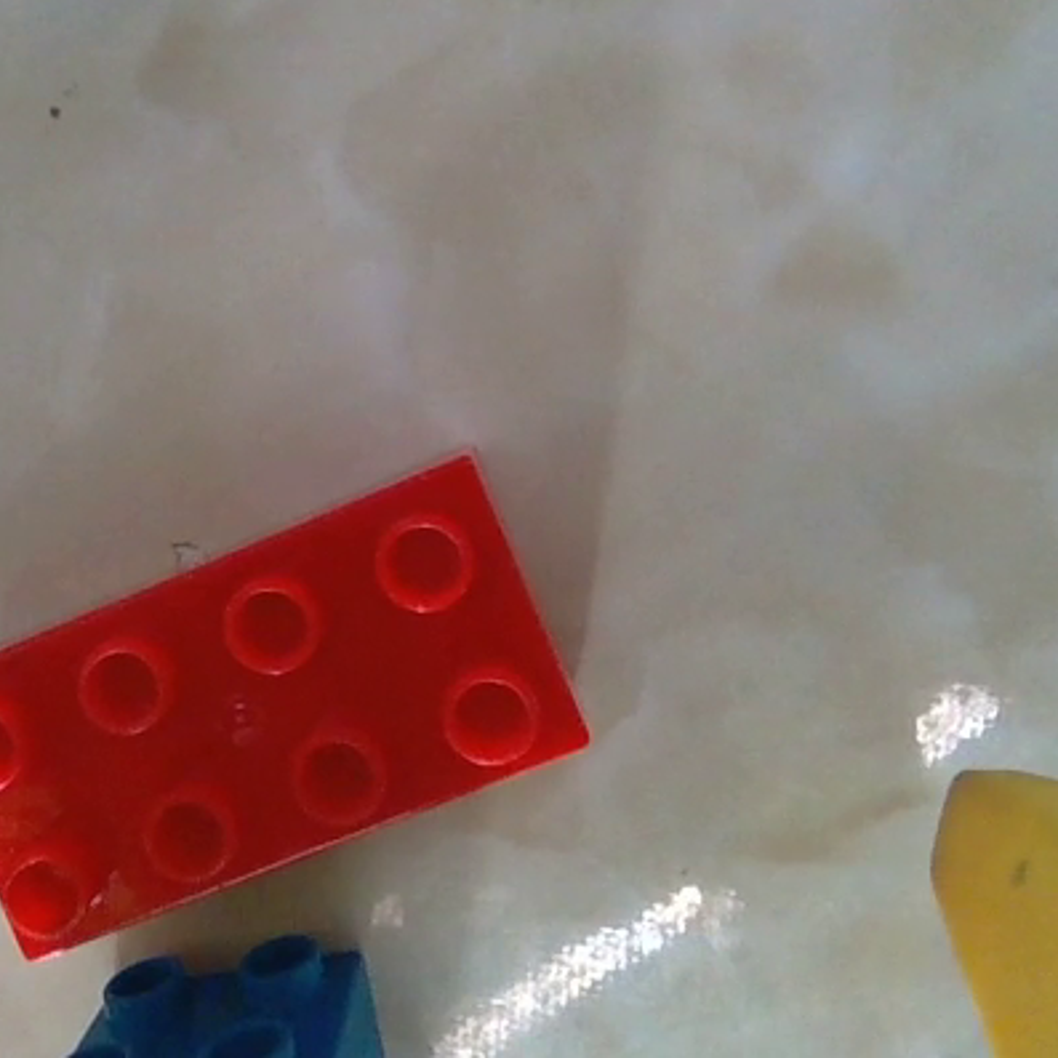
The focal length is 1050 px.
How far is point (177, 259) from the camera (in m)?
0.124
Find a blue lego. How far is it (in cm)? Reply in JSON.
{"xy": [297, 1003], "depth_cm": 11.5}
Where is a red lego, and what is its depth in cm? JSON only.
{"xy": [350, 672], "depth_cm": 10.2}
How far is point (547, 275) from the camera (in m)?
0.121
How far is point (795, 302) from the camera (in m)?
0.119
